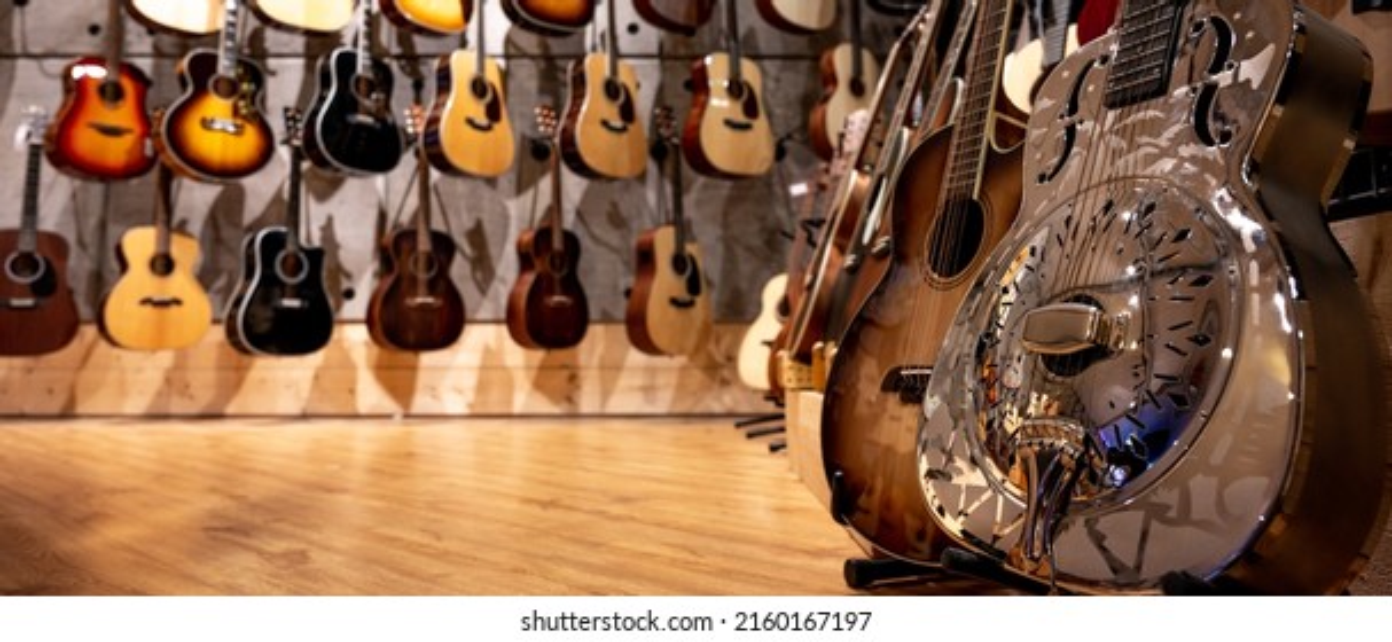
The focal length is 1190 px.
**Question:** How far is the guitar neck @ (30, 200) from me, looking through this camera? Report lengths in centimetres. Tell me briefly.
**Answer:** The guitar neck @ (30, 200) appears at a camera distance of 486.4 centimetres.

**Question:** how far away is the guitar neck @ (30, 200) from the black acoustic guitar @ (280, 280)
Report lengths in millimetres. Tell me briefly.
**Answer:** The distance separating the black acoustic guitar @ (280, 280) and the guitar neck @ (30, 200) is roughly 1044 millimetres.

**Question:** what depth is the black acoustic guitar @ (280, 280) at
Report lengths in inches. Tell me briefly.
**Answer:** The camera is separated from the black acoustic guitar @ (280, 280) by 196.0 inches.

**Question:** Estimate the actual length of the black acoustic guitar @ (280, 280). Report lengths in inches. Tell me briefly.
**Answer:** The estimate for the length of the black acoustic guitar @ (280, 280) is 40.2 inches.

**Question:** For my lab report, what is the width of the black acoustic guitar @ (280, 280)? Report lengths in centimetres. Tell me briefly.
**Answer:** The physical width of the black acoustic guitar @ (280, 280) comes out to 33.7 centimetres.

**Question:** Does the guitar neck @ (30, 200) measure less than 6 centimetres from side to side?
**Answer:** yes

